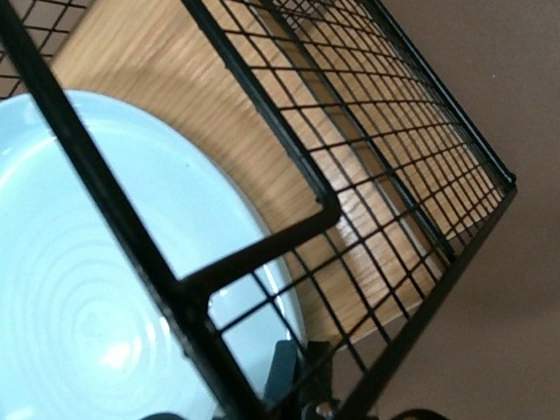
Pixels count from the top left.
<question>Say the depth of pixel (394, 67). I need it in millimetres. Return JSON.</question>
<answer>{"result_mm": 220}</answer>
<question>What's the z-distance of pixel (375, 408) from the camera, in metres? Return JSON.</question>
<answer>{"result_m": 0.346}</answer>
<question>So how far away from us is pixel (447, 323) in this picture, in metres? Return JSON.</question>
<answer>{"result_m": 0.307}</answer>
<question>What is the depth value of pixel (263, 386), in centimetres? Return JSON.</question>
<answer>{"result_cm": 16.9}</answer>
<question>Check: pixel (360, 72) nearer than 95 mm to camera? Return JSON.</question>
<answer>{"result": false}</answer>
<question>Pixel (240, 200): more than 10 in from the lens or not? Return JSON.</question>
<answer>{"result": false}</answer>
